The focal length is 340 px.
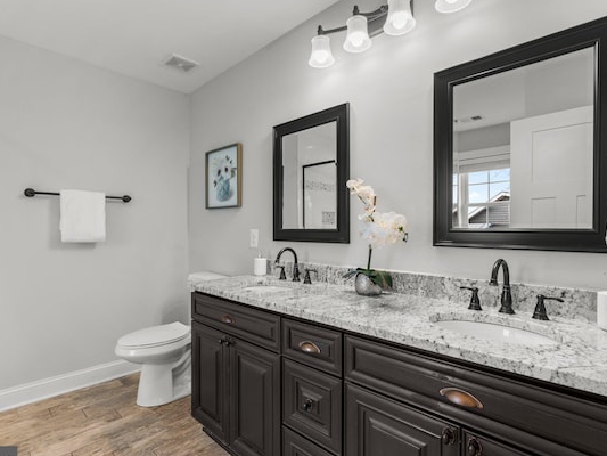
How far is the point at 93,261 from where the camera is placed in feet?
8.64

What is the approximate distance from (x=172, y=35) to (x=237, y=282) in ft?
5.45

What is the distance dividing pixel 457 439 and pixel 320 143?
157 cm

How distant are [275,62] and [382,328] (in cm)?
197

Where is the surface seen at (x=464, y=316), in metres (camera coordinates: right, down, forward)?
(0.59, 0.32, 1.26)

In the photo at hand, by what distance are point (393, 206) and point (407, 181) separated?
0.14 m

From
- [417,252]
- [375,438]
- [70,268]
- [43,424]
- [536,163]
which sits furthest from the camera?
[70,268]

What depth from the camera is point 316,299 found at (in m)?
1.52

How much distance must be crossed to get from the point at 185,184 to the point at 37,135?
112cm

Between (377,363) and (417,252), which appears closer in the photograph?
(377,363)

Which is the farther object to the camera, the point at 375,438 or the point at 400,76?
the point at 400,76

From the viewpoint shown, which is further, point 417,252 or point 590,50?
point 417,252

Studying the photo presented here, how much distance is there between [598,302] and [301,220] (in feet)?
4.72

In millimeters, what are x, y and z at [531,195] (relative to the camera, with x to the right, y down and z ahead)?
(858, -122, 1293)

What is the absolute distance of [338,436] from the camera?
119 centimetres

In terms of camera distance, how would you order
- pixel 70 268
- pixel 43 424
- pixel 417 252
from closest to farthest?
pixel 417 252, pixel 43 424, pixel 70 268

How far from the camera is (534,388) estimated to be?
784 millimetres

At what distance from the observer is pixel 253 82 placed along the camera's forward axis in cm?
251

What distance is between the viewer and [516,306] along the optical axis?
50.5 inches

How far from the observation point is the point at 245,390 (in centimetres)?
159

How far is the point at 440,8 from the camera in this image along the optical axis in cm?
133

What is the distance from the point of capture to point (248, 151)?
8.33 ft

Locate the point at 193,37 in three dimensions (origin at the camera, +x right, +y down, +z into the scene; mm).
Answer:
(-728, -1259, 2269)
